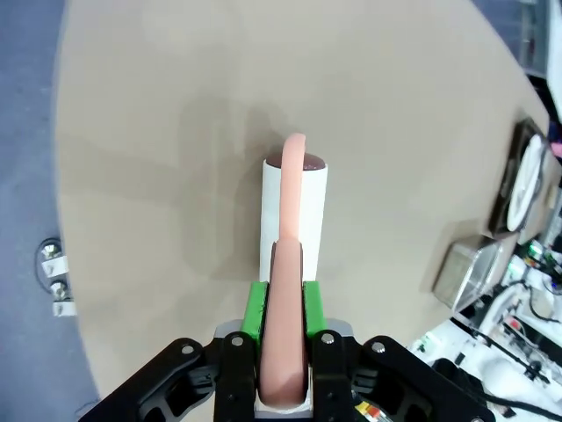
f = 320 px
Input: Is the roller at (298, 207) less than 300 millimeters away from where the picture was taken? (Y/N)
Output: Y.
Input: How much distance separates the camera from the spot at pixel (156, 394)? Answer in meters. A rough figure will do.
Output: 0.09 meters.
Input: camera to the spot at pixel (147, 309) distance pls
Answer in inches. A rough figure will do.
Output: 9 inches.
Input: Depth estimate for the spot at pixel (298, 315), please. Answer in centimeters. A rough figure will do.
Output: 13 centimeters.
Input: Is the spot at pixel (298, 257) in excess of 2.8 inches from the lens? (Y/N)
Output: Y.
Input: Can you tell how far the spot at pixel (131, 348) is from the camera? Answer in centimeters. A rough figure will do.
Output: 23 centimeters.
